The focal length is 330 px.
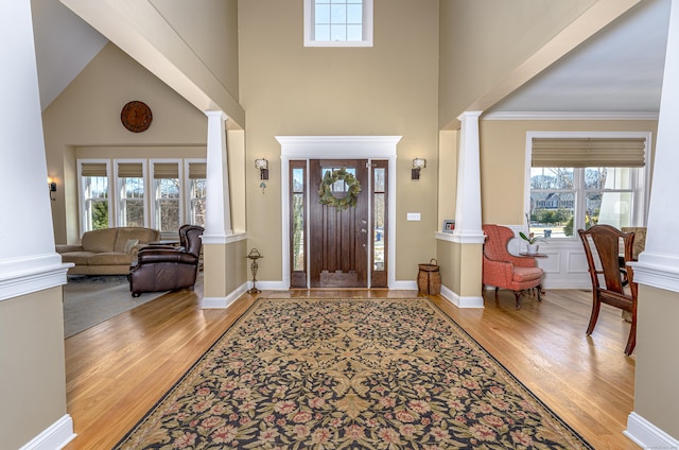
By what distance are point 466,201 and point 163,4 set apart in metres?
3.93

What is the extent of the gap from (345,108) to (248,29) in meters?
1.95

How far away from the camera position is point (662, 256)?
1672 mm

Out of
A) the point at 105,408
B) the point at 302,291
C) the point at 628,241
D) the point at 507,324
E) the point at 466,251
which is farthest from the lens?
the point at 302,291

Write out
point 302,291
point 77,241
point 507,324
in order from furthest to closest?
point 77,241 → point 302,291 → point 507,324

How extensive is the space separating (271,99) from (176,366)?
4.07 metres

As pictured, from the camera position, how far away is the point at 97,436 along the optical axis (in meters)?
1.84

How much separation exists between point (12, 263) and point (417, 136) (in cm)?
494

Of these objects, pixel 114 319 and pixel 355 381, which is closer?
pixel 355 381

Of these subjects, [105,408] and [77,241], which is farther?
[77,241]

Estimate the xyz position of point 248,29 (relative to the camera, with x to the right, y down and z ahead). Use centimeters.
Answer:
(-143, -309, 515)

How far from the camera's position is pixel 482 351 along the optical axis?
2.95 meters

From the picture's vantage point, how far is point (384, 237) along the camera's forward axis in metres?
5.38

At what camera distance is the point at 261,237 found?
5348 millimetres

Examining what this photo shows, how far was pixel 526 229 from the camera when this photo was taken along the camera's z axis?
5422 millimetres

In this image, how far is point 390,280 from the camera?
5.39 meters

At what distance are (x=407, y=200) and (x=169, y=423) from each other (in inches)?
170

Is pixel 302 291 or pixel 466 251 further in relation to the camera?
pixel 302 291

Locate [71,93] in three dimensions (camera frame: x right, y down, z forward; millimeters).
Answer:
(-5664, -2770, 6906)

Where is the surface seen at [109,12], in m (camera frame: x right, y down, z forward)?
(-1.50, -1.39, 2.13)

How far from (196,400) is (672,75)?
10.8ft

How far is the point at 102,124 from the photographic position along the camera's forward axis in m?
6.93

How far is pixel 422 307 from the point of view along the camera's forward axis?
436 centimetres
